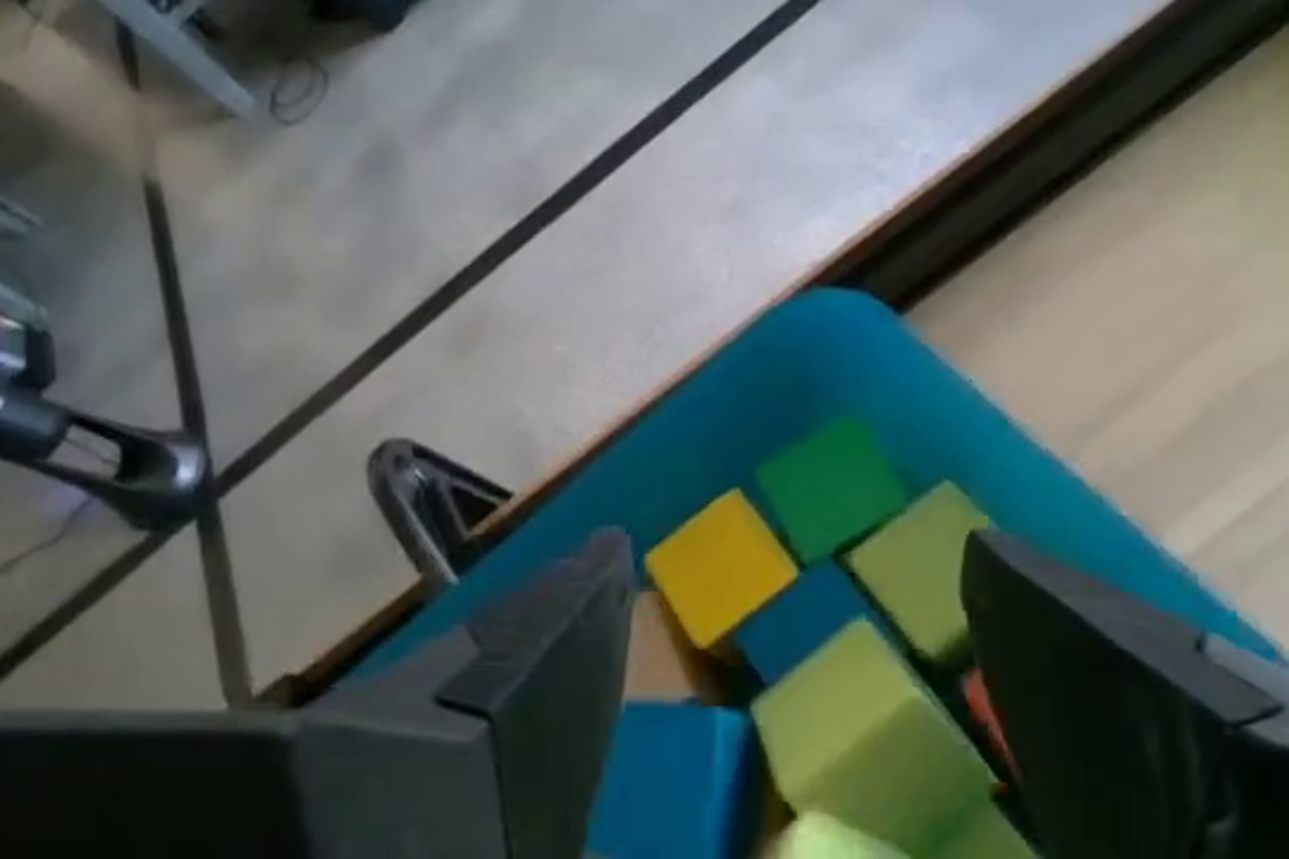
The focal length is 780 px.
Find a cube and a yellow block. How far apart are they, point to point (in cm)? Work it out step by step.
Cube: pixel (831, 487), depth: about 18.8 cm
Yellow block: pixel (719, 564), depth: about 18.9 cm
Gap in the image plane: about 3.3 cm
Depth gap = 18.9 - 18.8 = 0.1 cm
Total distance = sqrt(gap in the image plane^2 + depth gap^2) = sqrt(3.3^2 + 0.1^2) = 3.3 cm
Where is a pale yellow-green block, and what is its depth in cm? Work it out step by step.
Location: (874, 759)
Edge pixels: (800, 812), (933, 700)
Span in pixels = sqrt((933 - 800)^2 + (812 - 700)^2) = 174 px
Physical span: about 3.1 cm
Distance = focal length * physical span / span in pixels = 780 * 3.1 / 174 = 13.9 cm
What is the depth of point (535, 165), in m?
1.712
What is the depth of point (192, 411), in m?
1.857
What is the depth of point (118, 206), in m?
2.519
